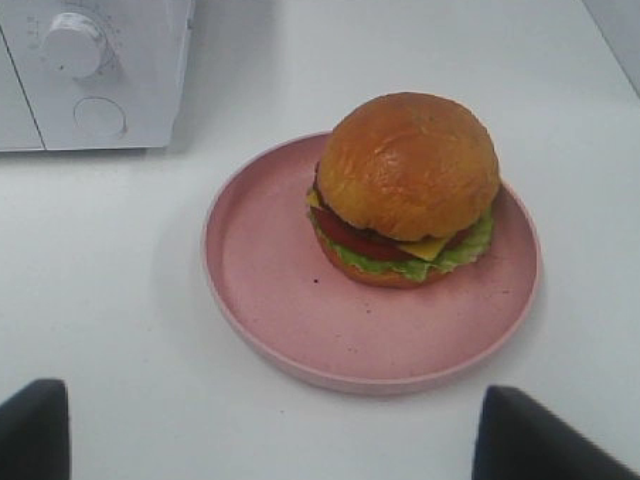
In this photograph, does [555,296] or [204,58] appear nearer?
[555,296]

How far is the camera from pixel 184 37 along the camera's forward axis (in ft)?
1.858

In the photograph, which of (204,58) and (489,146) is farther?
(204,58)

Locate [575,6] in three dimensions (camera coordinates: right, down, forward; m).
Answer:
(0.227, -0.209, 0.658)

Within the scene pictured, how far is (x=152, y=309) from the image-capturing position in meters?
0.436

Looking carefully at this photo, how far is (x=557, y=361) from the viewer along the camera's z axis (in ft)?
1.363

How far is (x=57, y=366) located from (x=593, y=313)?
0.320 metres

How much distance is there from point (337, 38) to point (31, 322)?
35.8 centimetres

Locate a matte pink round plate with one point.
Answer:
(273, 300)

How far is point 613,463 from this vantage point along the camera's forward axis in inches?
3.70

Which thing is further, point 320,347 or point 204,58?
point 204,58

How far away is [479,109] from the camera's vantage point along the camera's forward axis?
1.849ft

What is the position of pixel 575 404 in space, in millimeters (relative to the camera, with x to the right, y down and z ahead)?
(139, 90, 398)

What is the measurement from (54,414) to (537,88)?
54.0 centimetres

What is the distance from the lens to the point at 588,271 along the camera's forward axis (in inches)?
18.10

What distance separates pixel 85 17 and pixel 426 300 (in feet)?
0.881

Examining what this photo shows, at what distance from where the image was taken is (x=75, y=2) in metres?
0.417

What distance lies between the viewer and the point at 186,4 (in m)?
0.586
